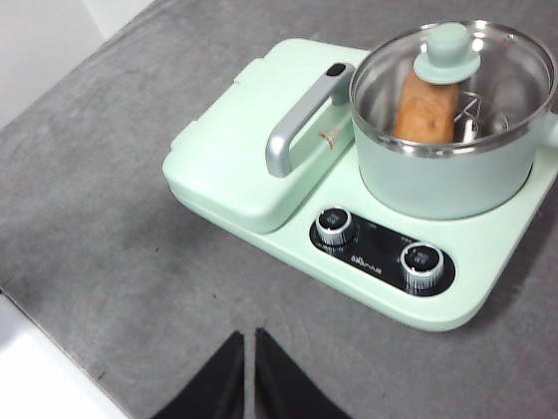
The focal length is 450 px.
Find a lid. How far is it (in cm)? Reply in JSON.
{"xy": [510, 89], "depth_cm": 38.1}
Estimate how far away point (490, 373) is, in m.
0.370
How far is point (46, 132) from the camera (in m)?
0.775
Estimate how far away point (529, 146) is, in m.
0.348
